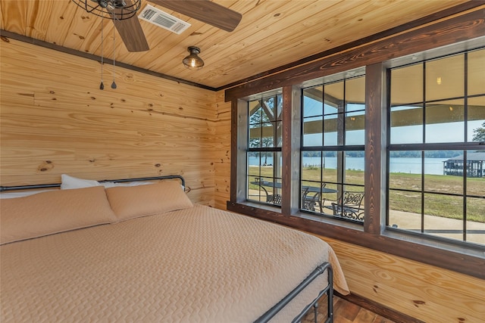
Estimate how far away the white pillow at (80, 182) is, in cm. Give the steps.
Opposite edges: (61, 183), (101, 184)
Real size ≈ 37.8 cm
Size in the image = √((101 - 61)² + (184 - 183)²) = 40 px
Focal length ≈ 220 px
Depth = focal length · real size / size in the image = 220 · 37.8 / 40 = 207.9 cm
